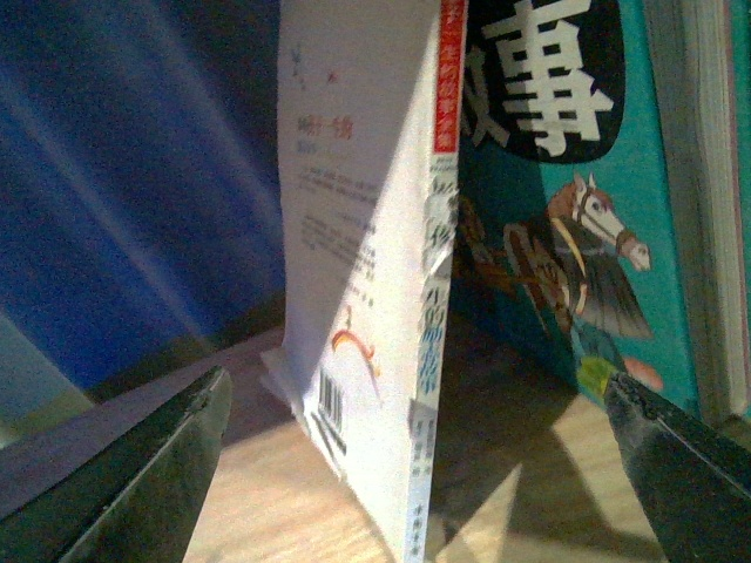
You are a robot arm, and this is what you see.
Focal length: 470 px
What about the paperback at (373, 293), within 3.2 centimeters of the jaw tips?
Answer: no
